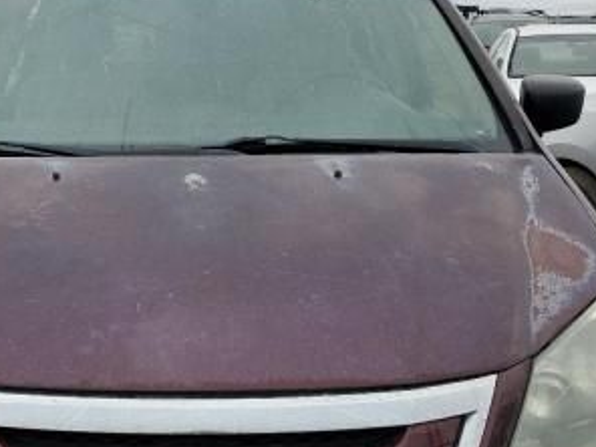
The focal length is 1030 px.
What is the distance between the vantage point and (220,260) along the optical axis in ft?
6.06

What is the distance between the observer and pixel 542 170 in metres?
2.34

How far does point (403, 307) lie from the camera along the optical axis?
1763 mm

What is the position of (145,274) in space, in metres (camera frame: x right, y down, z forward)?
(-0.27, 0.09, 1.79)

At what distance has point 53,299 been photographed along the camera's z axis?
173cm

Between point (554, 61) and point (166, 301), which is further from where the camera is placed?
point (554, 61)

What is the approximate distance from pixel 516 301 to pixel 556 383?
16 cm

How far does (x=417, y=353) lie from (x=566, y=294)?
367mm

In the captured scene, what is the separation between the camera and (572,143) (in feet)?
19.9

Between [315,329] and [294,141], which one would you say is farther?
[294,141]

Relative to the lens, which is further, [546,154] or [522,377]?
[546,154]

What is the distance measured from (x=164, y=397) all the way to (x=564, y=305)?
0.75 metres

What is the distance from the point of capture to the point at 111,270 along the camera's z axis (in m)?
1.80

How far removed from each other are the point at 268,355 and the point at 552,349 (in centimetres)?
50

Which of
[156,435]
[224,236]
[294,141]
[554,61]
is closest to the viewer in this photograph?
[156,435]

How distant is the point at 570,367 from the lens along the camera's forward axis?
179 centimetres

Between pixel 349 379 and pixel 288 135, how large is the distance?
3.15ft

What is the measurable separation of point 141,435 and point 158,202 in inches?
24.2

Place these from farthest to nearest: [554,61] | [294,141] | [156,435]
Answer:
[554,61] > [294,141] > [156,435]

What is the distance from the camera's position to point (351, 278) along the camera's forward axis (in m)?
1.83

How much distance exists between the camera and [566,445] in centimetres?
174

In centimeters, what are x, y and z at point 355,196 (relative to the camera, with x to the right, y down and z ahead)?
(11, -5, 212)

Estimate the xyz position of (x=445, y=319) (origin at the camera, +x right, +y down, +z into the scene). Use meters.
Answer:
(0.25, 0.16, 1.75)
